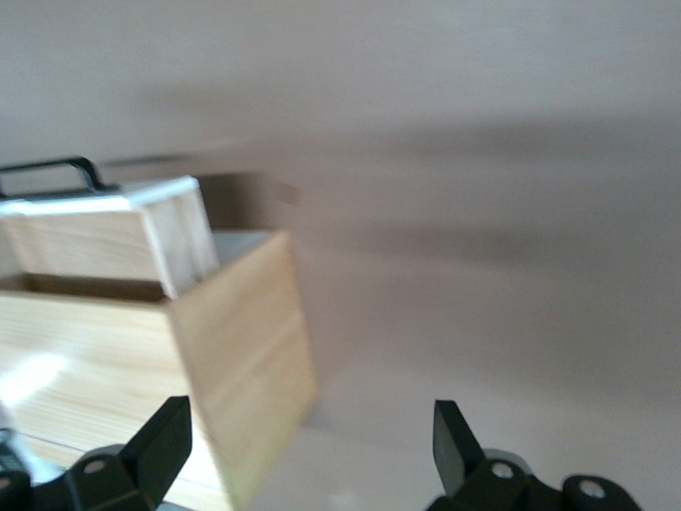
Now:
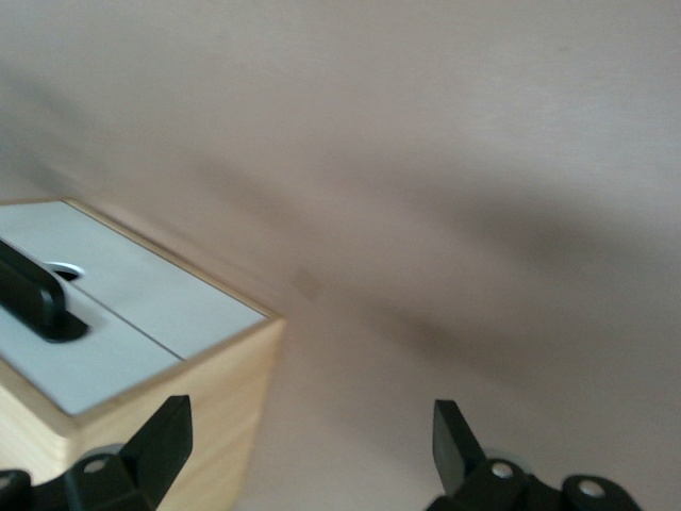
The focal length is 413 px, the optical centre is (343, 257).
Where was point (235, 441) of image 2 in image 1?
[291, 334]
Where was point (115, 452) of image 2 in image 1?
on the gripper
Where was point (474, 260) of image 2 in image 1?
[382, 111]
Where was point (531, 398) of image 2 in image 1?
[465, 187]
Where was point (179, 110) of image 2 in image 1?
[146, 119]
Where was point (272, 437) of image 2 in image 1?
[318, 326]
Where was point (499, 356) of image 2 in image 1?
[431, 169]
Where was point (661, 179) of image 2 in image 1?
out of view
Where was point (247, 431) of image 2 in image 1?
[297, 327]
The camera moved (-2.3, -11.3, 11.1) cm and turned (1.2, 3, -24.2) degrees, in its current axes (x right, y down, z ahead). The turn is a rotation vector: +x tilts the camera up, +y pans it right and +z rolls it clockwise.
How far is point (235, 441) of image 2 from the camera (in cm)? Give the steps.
Match in image 1: (291, 334)
Lens distortion: small
Corrected for the turn = (291, 334) rotated by (-1.2, -3, 24.2) degrees = (240, 310)
Parallax in y = 310 − 441 = -131 px
Pixels from centre = 310 − 257 = 53 px
Depth = (focal length × move down − pixels from centre × move ahead) ÷ parallax = (413 × (-11.3) − 53 × 11.1) ÷ (-131) = (-4666.9 − 588.3) ÷ (-131) = -5255.2 ÷ (-131) = 40.1 cm
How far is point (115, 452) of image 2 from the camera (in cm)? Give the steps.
Match in image 1: it moves with the camera, so can't triangulate
Depth ≈ 11.4 cm
